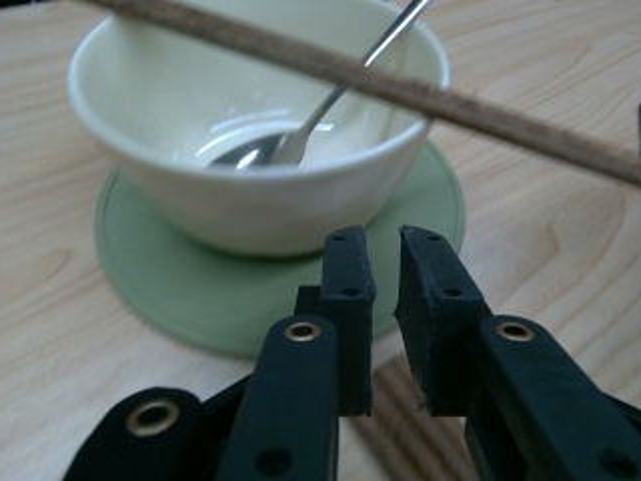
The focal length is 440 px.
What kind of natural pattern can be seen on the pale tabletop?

Woodgrain

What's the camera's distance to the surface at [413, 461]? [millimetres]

126 mm

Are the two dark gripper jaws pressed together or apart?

The jaws are apart, with a gap between them.

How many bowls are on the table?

There is one bowl on the table.

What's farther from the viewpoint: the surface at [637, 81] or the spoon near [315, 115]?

the surface at [637, 81]

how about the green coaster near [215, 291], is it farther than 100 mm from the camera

yes

